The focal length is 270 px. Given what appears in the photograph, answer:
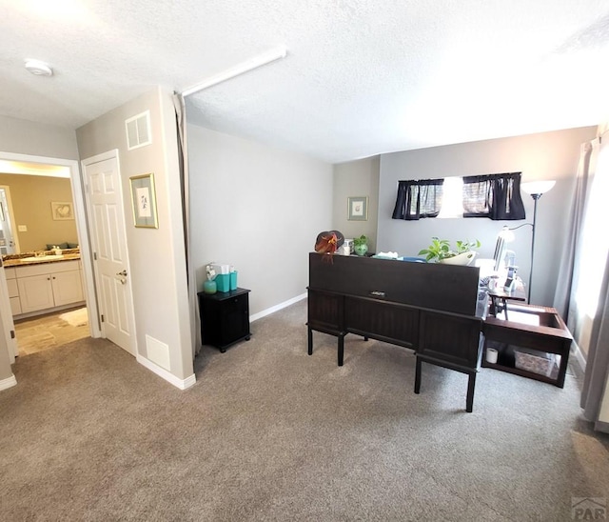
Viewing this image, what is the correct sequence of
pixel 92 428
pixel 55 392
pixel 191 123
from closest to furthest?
pixel 92 428
pixel 55 392
pixel 191 123

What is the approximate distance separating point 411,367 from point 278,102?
280cm

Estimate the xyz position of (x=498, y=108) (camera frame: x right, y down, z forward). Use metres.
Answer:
(1.81, -1.43, 2.48)

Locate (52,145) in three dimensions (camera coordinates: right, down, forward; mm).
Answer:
(-2598, -1193, 2740)

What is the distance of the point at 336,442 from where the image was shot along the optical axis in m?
1.78

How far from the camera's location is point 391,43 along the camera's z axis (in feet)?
5.00

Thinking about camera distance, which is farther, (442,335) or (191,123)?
(191,123)

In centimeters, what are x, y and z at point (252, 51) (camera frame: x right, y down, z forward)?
(-31, -125, 159)

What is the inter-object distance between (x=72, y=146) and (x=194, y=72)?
2041 millimetres

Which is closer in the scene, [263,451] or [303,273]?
[263,451]

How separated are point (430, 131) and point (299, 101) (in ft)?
5.96

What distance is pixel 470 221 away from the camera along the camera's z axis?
152 inches

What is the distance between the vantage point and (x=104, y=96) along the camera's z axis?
2131mm

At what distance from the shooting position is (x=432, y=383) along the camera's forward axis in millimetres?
2402

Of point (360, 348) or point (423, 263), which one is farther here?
point (360, 348)

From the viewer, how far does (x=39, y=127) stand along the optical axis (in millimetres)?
2645

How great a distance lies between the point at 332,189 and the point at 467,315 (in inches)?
153

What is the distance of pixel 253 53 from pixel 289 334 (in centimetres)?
284

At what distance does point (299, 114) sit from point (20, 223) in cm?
482

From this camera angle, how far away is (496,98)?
2.27 metres

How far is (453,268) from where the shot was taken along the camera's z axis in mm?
1937

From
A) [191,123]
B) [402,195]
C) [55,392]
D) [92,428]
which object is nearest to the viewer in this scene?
[92,428]

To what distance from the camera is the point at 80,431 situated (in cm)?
188
